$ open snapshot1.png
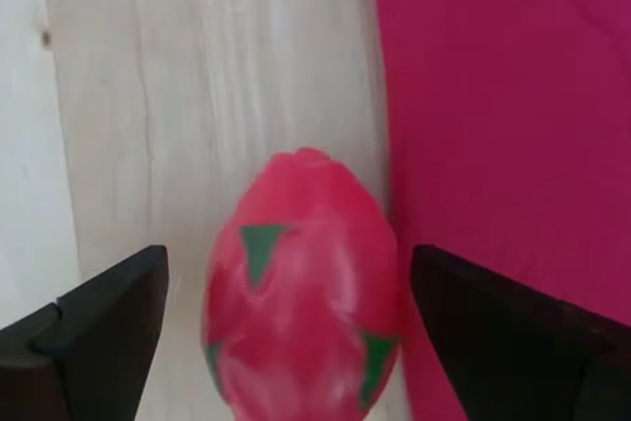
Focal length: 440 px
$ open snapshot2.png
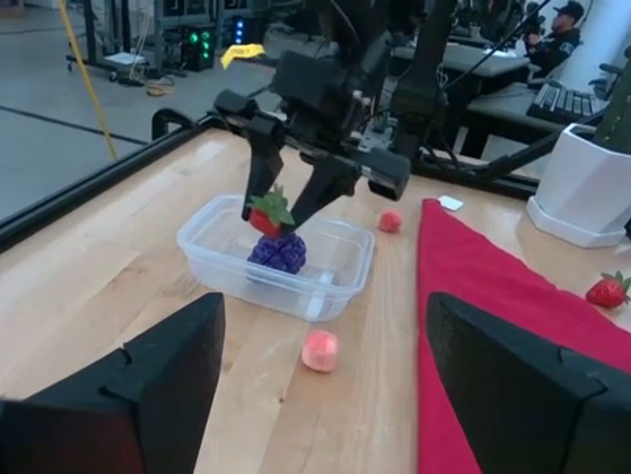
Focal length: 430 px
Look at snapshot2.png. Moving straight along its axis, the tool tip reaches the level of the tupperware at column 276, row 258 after two hundred seventy-one millimetres.
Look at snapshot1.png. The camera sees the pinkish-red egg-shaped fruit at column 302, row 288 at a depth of eighty-nine millimetres.
